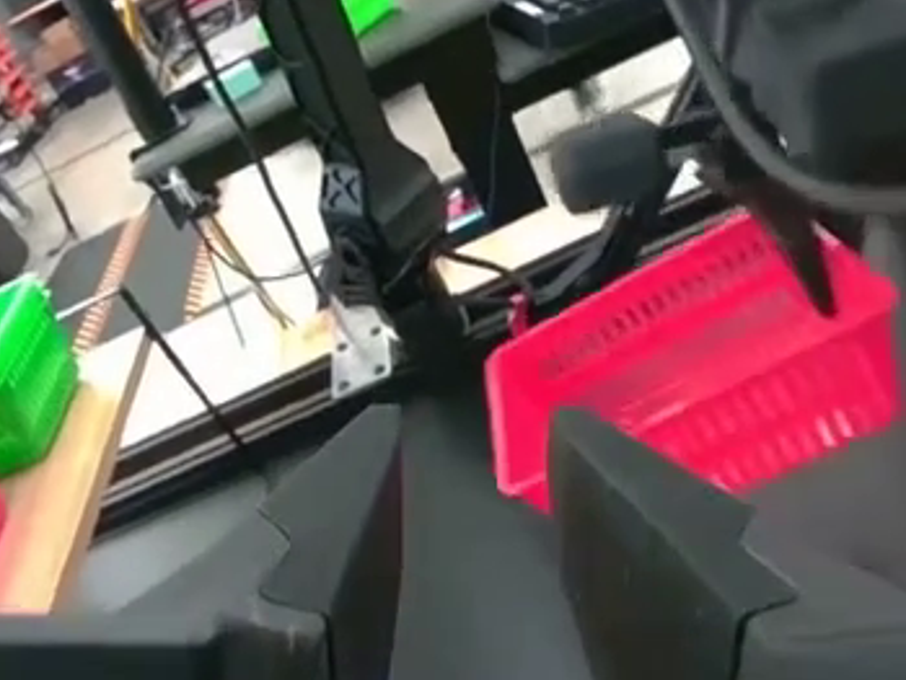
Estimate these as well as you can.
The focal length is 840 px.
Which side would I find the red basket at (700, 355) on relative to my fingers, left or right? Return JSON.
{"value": "right"}
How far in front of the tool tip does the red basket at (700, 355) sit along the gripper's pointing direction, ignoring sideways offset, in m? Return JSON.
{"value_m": 0.303}
